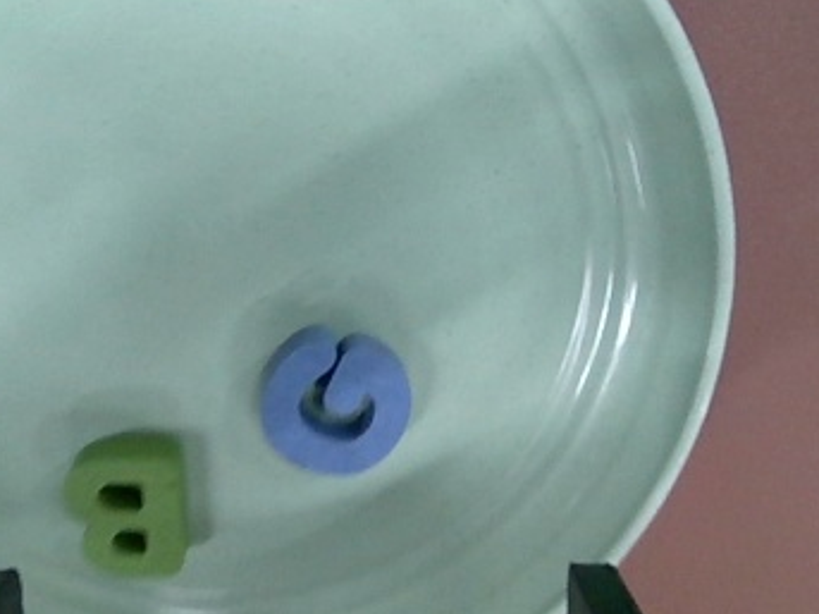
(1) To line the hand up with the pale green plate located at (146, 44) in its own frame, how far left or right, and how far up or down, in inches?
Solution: left by 1.1 in and up by 3.8 in
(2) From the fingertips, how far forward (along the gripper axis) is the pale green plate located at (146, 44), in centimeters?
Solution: about 2.1 cm
